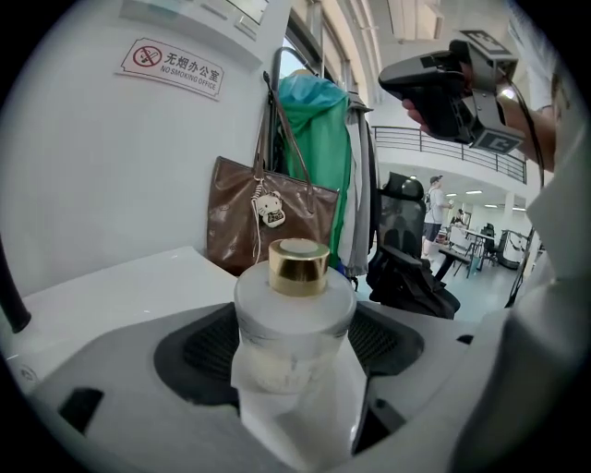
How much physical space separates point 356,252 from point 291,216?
0.919ft

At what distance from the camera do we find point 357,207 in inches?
16.97

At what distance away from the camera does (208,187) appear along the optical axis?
0.279 metres

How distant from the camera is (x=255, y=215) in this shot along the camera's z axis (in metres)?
0.295

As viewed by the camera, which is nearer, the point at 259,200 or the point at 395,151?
the point at 259,200

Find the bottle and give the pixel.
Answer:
[295, 319]

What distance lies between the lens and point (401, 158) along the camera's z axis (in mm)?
3382

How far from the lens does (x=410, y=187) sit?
0.796m

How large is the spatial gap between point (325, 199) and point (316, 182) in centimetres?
8.4

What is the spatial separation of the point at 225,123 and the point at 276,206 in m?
0.258

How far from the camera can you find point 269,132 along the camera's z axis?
13.86 inches

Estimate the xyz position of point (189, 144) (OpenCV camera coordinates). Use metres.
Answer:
(-0.226, -0.197, 0.224)

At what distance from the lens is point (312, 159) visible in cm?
44.5

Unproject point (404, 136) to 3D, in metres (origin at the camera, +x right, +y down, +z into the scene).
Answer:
(3.402, -3.112, 3.105)

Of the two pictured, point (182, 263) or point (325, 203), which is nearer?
point (182, 263)

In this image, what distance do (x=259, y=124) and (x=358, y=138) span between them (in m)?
0.327

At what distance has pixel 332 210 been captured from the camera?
1.377 ft
